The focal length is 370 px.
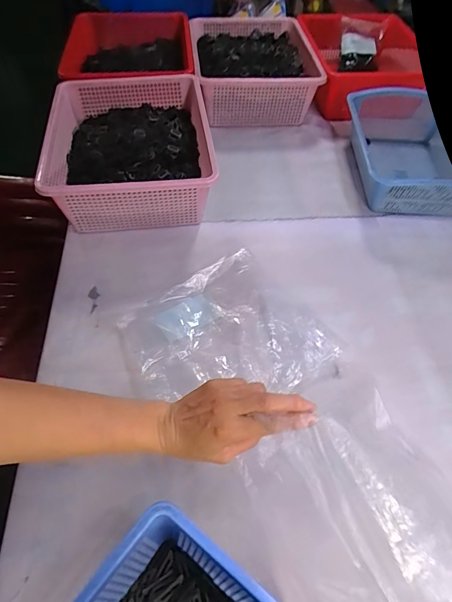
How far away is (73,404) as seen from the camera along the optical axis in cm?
32.6

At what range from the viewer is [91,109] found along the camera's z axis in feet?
2.714

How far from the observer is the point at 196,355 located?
537 millimetres

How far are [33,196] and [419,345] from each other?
33.11 inches

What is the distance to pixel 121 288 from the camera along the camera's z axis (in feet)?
2.125

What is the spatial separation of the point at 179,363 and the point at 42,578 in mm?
287

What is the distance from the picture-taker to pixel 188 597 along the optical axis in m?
0.385

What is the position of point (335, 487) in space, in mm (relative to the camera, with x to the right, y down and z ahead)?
(92, 156, 310)

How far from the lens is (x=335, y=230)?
0.735 m

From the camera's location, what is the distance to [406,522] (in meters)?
0.322

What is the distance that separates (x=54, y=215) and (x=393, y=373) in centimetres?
80.9

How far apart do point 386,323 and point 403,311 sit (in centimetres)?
4.2

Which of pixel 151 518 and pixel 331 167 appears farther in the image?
pixel 331 167

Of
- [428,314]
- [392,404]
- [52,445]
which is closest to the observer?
[52,445]

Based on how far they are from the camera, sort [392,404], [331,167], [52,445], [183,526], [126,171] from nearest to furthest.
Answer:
[52,445], [183,526], [392,404], [126,171], [331,167]

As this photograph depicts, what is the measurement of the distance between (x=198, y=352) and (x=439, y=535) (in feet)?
1.103

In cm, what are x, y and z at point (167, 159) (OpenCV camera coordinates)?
(-11.6, -28.2, 74.1)

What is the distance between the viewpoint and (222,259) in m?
0.667

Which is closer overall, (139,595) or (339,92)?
(139,595)

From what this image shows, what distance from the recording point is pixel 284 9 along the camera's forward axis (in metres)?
1.059

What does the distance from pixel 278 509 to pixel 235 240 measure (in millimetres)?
445

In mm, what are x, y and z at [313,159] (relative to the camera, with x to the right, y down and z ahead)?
(208, -337, 881)

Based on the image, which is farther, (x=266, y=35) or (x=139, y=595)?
(x=266, y=35)
